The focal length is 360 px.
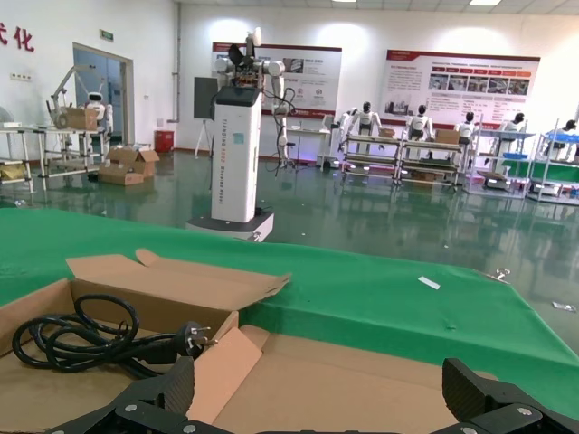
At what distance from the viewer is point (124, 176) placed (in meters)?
4.733

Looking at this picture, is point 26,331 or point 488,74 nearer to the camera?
point 26,331

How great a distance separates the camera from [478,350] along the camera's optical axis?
18.43 inches

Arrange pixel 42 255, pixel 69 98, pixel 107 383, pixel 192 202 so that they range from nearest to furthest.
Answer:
pixel 107 383
pixel 42 255
pixel 192 202
pixel 69 98

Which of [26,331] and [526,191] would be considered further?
[526,191]

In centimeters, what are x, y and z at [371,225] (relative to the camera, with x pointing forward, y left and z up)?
(374.8, -84.3, -6.8)

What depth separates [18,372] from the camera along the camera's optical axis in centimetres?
37.6

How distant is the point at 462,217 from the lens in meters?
4.270

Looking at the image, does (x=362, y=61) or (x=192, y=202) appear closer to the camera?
(x=192, y=202)

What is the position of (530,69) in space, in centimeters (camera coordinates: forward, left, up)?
(570.1, -389.2, 244.4)

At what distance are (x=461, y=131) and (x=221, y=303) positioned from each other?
19.836 ft

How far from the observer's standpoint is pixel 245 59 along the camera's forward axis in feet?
8.248

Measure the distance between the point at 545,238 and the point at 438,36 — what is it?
3906 millimetres

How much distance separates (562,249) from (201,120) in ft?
19.727

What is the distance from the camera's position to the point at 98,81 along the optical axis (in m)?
5.613

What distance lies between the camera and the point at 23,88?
456.4cm

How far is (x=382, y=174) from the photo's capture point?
614.2cm

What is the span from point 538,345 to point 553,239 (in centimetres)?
407.2

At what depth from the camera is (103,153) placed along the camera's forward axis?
503.5 cm

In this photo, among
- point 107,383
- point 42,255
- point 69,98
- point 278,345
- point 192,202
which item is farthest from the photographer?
point 69,98

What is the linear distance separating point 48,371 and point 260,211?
2.627 m

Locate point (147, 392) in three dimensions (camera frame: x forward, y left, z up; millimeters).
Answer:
(118, 49, -58)

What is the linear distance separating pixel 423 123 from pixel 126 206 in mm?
4622
